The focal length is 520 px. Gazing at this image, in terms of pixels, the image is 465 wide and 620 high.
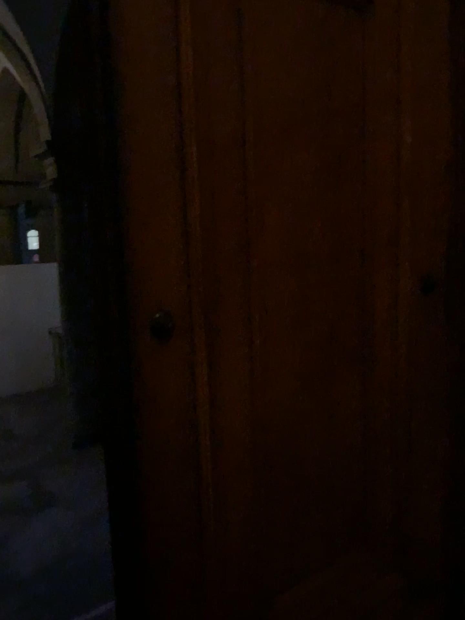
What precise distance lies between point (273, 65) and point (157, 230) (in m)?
0.53

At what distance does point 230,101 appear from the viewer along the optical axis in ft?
3.96

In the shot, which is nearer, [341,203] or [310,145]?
[310,145]

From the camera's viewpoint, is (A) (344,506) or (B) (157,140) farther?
(A) (344,506)

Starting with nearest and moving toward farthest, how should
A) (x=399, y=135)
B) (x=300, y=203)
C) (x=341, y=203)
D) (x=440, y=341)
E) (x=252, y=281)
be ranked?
(x=252, y=281), (x=300, y=203), (x=341, y=203), (x=399, y=135), (x=440, y=341)

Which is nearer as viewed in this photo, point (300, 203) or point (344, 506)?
point (300, 203)

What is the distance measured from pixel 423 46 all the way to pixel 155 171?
41.6 inches

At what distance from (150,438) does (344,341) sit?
2.19 ft

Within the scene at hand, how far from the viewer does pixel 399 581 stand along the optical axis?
175 centimetres

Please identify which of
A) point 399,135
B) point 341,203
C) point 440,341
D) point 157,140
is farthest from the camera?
point 440,341

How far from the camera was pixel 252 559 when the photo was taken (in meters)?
1.37

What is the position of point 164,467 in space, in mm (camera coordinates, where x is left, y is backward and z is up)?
(151, -1170, -372)

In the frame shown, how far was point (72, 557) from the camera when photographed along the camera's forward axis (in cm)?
395

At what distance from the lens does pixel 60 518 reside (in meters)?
4.52

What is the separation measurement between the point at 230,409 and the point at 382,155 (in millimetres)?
881

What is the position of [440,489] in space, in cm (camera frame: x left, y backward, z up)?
(-79, -195, -70)

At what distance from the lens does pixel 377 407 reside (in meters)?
1.64

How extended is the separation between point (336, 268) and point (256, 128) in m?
0.46

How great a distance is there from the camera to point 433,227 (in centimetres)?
174

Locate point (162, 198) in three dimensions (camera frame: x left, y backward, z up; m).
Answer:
(0.15, -1.11, 0.22)

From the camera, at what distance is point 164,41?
3.55ft

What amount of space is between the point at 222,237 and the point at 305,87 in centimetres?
48

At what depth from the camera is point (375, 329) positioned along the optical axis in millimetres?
1600
